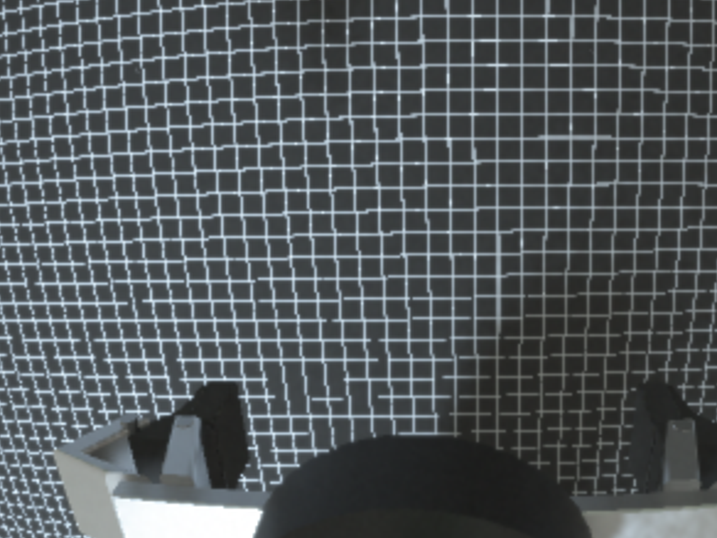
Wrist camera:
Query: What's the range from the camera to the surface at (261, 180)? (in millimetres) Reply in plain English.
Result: The camera is separated from the surface at (261, 180) by 266 mm.
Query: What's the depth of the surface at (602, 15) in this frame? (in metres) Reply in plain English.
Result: In this image, the depth of the surface at (602, 15) is roughly 0.230 m.
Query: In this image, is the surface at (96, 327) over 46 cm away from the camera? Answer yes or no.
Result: No.
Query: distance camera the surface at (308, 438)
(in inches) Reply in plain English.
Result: Seen from the camera, the surface at (308, 438) lies at a depth of 11.9 in.
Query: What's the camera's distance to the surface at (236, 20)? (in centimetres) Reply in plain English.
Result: Relative to the camera, the surface at (236, 20) sits at a depth of 24.7 cm.
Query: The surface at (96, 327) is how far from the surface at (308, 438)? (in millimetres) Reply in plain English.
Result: The segment joining the surface at (308, 438) and the surface at (96, 327) has a length of 101 mm.
